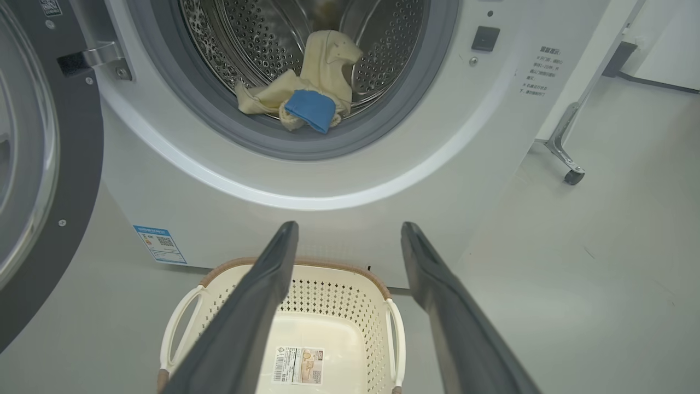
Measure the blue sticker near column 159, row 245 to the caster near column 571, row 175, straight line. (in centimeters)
about 122.7 centimeters
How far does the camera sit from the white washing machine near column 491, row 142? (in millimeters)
about 307 millimeters
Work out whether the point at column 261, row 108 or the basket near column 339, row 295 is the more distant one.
the basket near column 339, row 295
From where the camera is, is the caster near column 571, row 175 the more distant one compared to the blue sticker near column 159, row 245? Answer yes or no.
yes
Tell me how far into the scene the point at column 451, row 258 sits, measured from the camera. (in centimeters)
about 45.7 centimeters
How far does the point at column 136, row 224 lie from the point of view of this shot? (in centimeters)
about 45.4 centimeters
